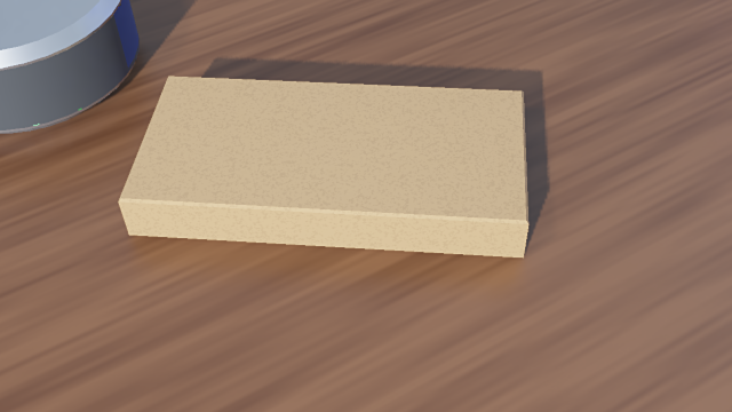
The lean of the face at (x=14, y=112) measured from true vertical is 0°.
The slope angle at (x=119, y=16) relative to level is 89°.
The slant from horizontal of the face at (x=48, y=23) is 0°.
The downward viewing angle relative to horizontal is 47°.
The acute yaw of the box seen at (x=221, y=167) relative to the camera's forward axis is 83°.
